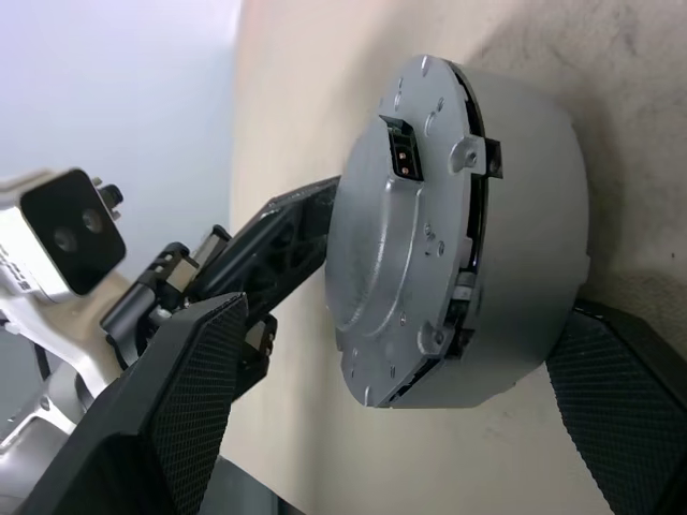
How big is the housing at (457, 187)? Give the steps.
Actual span ≈ 7.2 cm
Edge pixels: (457, 65), (457, 407)
Span in pixels = 407 - 65 = 342 px
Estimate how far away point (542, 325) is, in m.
0.080
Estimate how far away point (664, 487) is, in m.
0.062
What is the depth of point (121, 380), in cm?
6.5
